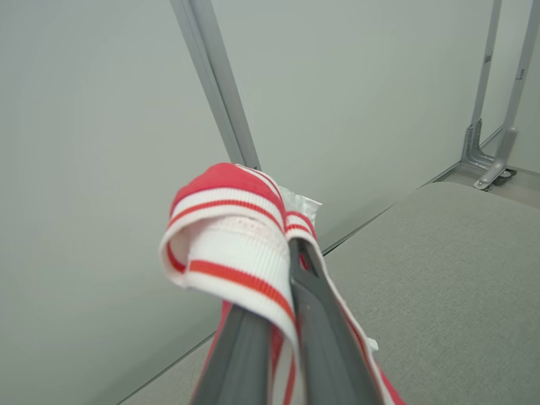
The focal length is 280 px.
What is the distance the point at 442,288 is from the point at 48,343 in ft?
2.491

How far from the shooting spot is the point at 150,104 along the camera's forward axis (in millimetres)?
514

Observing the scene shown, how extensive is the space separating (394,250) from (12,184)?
0.664m

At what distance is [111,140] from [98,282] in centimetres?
29.0

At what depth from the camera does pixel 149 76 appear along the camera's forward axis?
497 mm

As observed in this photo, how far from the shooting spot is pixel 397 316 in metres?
0.417

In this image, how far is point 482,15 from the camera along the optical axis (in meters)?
0.766

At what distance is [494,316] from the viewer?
376 millimetres

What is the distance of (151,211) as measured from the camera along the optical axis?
0.583m

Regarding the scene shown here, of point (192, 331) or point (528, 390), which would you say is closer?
point (528, 390)

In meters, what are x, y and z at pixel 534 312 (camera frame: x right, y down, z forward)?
(0.393, 0.164, 0.366)

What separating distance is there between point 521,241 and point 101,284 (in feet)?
2.703

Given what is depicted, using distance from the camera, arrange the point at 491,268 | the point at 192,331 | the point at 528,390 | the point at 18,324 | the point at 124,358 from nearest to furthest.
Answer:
the point at 528,390 < the point at 491,268 < the point at 18,324 < the point at 124,358 < the point at 192,331

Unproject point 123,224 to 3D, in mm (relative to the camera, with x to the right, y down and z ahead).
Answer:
(-289, 43, 561)

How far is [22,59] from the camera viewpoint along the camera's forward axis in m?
0.399

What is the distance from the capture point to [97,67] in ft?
1.480

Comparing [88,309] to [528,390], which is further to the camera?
[88,309]

